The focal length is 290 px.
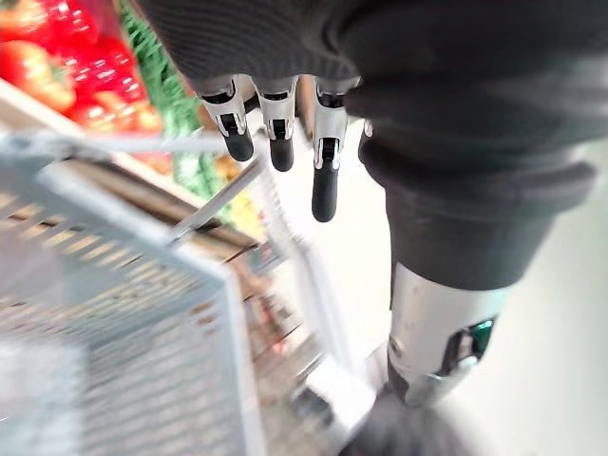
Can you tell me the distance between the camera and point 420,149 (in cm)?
6.2

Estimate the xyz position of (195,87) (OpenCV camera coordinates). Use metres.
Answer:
(-0.043, -0.055, 0.106)

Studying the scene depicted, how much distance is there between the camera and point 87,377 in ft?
1.081

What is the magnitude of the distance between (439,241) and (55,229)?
25.6 cm

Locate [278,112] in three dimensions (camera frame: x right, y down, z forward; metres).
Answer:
(-0.019, -0.069, 0.160)

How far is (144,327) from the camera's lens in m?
0.341

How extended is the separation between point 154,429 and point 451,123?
364 millimetres

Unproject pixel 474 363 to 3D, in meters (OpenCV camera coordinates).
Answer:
(0.063, 0.049, 0.112)

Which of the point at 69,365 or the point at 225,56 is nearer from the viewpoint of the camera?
the point at 225,56

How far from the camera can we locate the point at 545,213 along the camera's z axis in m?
0.066

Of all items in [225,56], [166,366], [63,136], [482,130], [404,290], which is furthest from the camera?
[166,366]

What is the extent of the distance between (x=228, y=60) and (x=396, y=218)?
0.214ft

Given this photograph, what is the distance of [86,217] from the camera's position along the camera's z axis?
0.690 ft

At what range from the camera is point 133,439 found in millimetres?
287

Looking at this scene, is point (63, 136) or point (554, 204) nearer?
point (554, 204)

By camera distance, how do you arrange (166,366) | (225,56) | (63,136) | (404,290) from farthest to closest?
(166,366)
(63,136)
(404,290)
(225,56)

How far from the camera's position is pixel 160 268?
28.4 centimetres

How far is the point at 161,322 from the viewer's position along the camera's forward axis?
0.339 m

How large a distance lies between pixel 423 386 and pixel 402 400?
0.80 inches

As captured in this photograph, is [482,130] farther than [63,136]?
No

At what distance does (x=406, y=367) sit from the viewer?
4.65 inches

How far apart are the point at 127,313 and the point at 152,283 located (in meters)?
0.062

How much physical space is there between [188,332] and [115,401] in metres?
0.103
